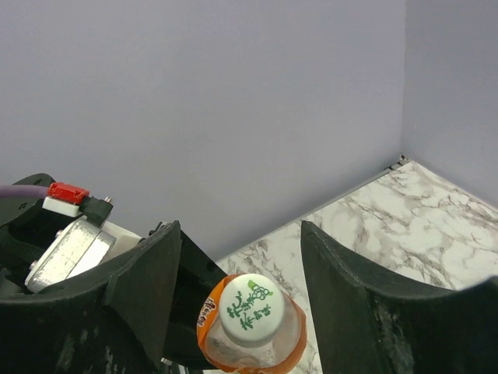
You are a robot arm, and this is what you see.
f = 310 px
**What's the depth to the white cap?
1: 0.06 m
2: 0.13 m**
2

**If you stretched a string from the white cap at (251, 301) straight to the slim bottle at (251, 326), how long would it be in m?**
0.01 m.

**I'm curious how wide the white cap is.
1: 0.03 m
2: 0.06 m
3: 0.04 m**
1

